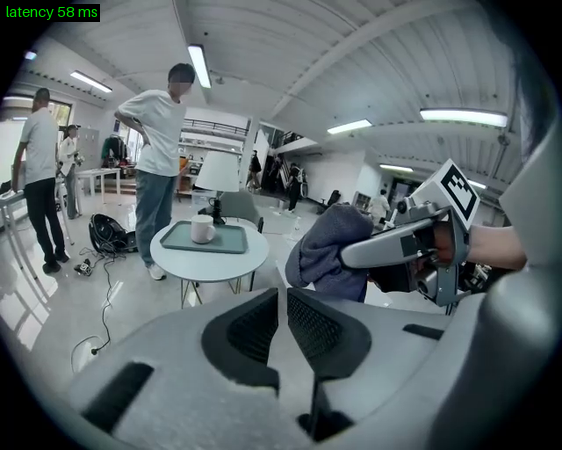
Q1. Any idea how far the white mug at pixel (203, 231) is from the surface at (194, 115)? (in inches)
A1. 176.4 inches.

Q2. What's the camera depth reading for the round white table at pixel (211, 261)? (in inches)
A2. 15.8 inches.

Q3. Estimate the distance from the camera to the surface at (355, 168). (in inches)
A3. 161.9 inches.

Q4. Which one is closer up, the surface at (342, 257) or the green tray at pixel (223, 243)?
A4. The surface at (342, 257).

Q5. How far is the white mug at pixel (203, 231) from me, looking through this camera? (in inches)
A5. 17.7 inches.

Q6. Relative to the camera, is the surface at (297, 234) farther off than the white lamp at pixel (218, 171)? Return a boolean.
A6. True

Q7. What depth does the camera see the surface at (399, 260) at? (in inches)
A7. 3.8 inches.

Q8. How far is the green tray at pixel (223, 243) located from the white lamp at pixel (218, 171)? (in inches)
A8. 12.0 inches.

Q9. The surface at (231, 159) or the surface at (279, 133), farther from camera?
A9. The surface at (279, 133).

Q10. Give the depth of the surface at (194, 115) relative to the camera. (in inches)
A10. 109.1 inches.

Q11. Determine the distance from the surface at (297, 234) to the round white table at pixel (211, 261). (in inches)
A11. 38.5 inches.

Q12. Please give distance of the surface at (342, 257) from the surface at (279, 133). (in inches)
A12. 237.1 inches.

